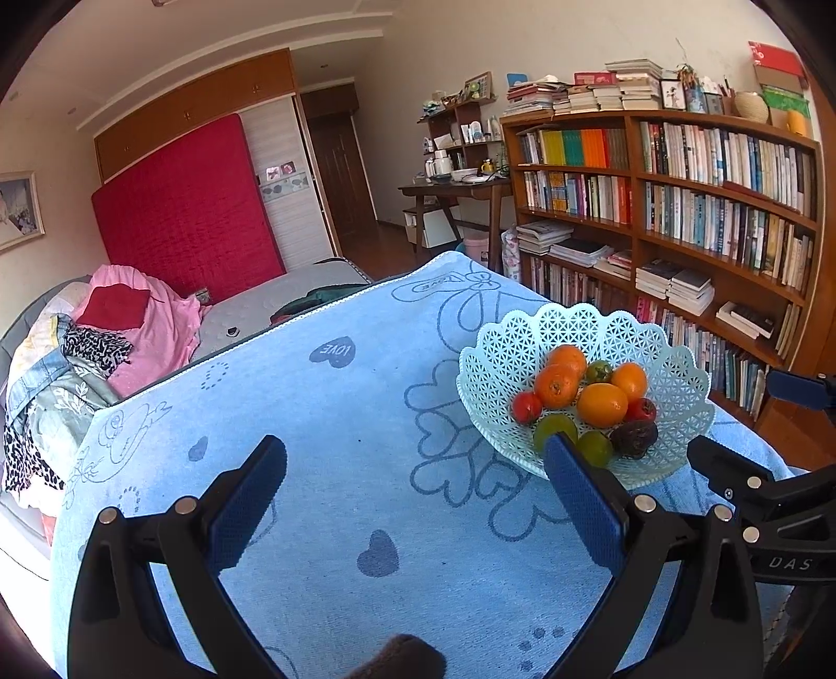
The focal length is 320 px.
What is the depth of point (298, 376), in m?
0.391
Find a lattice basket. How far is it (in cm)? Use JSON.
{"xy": [512, 350], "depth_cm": 30.4}
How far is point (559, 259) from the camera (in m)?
1.582
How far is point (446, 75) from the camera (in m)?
1.992
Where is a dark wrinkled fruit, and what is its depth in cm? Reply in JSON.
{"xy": [631, 439], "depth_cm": 18.4}
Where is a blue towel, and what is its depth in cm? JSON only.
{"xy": [396, 524], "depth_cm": 21.4}
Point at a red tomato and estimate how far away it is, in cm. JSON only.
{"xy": [526, 406], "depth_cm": 24.7}
